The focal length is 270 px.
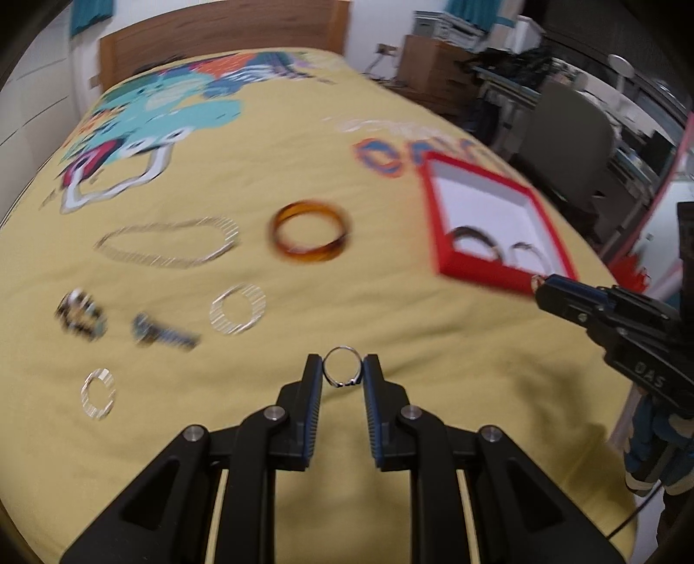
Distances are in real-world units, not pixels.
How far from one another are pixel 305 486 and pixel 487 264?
241 mm

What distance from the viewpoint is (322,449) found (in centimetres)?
15.0

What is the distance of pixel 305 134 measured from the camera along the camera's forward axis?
0.381m

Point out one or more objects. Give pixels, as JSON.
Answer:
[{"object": "silver chain", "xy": [165, 257]}, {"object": "amber bangle", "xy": [310, 256]}, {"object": "small silver ring", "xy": [342, 352]}]

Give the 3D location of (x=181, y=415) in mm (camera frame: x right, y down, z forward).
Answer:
(-114, 87, 148)

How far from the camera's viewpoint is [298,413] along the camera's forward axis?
76mm

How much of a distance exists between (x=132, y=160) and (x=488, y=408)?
0.590 metres

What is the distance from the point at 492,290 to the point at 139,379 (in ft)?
1.098

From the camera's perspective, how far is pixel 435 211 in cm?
27.0

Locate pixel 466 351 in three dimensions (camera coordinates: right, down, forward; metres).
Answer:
(0.103, 0.049, 0.203)

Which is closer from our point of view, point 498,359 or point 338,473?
point 338,473

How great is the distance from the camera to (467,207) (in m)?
0.329

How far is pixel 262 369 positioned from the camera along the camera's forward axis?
17.5 centimetres

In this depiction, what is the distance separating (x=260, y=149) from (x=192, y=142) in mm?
140

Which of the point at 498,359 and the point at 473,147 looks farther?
the point at 473,147

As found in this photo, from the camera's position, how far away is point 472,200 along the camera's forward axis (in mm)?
343

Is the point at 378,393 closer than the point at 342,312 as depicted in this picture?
Yes

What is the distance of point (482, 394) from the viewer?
0.593 feet
